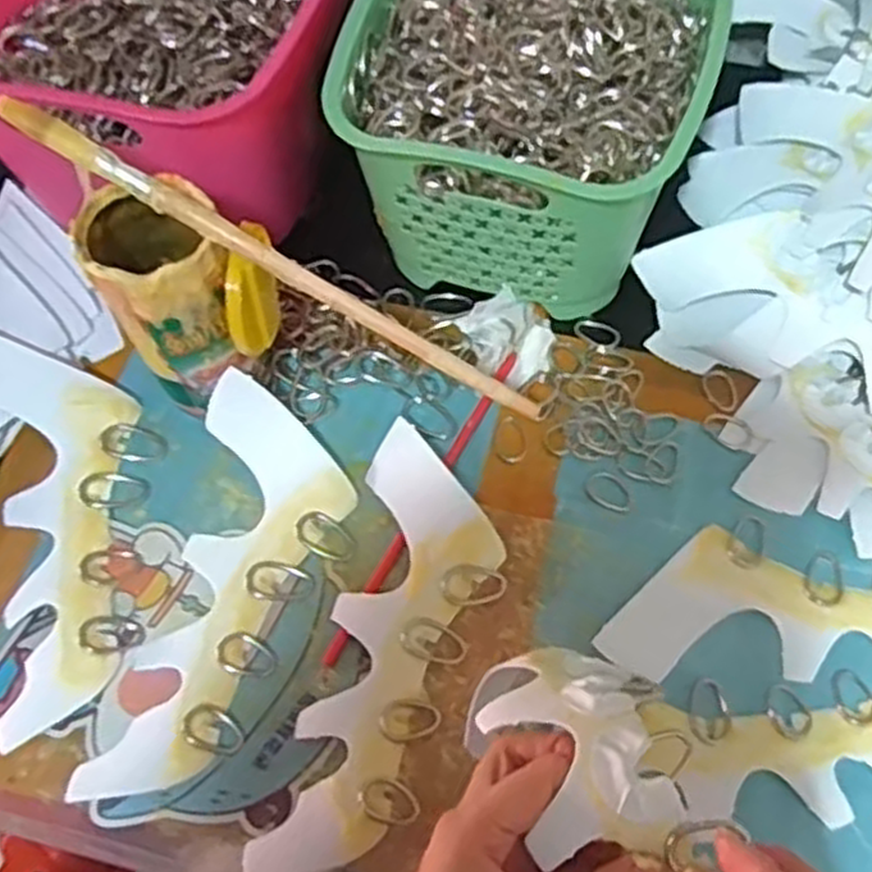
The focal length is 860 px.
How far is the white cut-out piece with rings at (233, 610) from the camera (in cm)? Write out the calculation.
Edge pixels: (247, 373), (86, 801)
Real size ≈ 23.3 cm
Size in pixels = sqrt((247 - 86)^2 + (801 - 373)^2) = 457 px
Depth = focal length * real size / size in pixels = 860 * 23.3 / 457 = 43.8 cm
